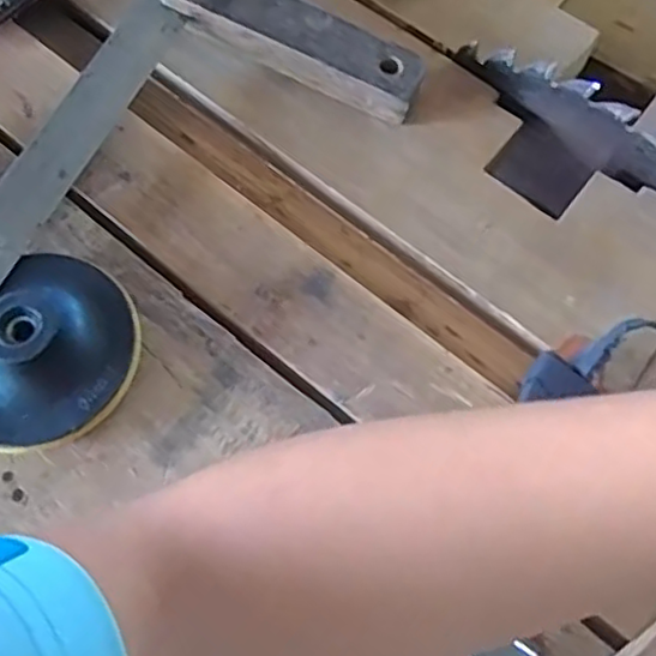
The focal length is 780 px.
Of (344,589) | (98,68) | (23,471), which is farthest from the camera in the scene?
(98,68)

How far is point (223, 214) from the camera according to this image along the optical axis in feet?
1.26

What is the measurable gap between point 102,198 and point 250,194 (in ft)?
0.25

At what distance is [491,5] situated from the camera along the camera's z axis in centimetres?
45.0

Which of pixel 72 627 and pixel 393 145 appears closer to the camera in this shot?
pixel 72 627

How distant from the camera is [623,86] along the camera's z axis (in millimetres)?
487

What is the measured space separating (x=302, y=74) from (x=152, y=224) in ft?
0.38

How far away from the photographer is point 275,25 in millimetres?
395

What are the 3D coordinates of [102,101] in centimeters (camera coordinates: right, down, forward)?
(-11.4, -11.4, 37.8)

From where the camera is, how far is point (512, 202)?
15.70 inches

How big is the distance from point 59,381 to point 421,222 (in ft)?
0.62

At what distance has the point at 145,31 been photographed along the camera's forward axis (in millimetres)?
397

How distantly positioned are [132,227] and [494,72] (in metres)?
0.21

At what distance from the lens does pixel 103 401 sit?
0.34m

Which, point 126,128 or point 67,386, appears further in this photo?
point 126,128

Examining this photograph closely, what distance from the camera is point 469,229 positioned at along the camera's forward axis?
1.287 ft

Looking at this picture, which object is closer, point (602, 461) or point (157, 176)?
point (602, 461)

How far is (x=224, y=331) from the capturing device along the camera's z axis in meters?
0.36

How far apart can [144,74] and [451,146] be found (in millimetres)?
166

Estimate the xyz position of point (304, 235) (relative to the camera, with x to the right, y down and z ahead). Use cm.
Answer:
(-1.3, -4.9, 40.6)

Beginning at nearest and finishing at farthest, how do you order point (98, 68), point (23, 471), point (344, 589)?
point (344, 589) < point (23, 471) < point (98, 68)

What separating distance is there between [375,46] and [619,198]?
0.15 metres

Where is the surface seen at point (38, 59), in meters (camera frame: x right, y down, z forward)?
(-0.160, -0.149, 0.411)
